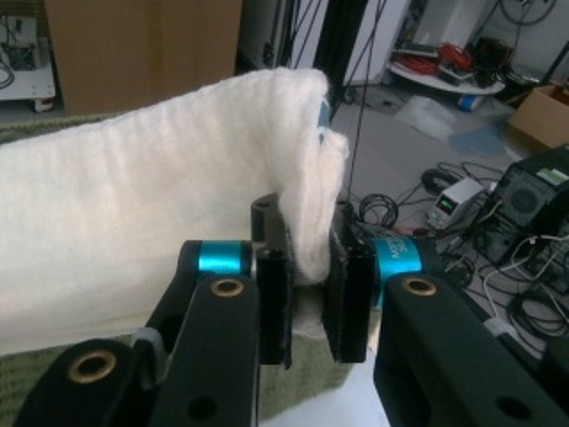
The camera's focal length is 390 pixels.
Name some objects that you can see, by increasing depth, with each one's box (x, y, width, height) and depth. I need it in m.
- white electronic device: [427, 178, 57, 52], 1.418 m
- brown cardboard box: [44, 0, 198, 116], 1.614 m
- red cable: [437, 43, 36, 30], 2.398 m
- white wheeled base: [389, 64, 116, 48], 2.445 m
- white electronic device: [395, 43, 44, 16], 2.486 m
- red cable: [395, 55, 44, 20], 2.489 m

